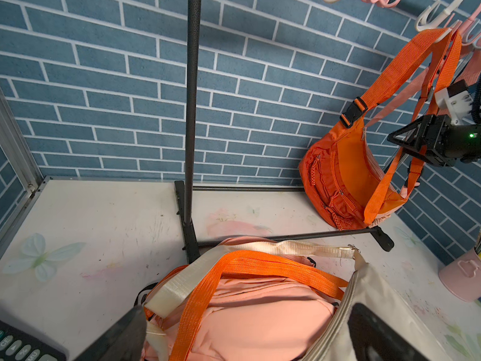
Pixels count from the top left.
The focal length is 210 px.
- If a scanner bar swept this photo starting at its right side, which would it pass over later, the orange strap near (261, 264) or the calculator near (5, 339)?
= the calculator
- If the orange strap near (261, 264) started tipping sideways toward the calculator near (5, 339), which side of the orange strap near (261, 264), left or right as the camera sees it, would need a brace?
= left
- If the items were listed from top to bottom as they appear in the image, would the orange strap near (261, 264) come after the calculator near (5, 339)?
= no
